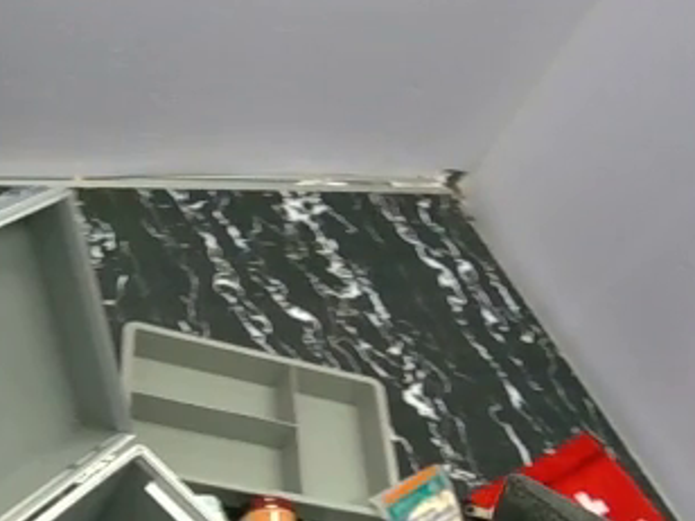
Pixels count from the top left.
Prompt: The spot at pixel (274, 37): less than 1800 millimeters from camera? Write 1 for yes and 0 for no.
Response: 1

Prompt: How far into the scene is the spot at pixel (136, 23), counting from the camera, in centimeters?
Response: 78.7 centimeters

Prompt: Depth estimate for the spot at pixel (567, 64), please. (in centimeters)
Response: 108.4 centimeters

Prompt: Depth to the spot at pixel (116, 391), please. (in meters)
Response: 0.510 meters

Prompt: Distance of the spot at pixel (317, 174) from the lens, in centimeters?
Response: 103.9 centimeters

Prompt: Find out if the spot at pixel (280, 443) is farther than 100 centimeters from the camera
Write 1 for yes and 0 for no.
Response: 0

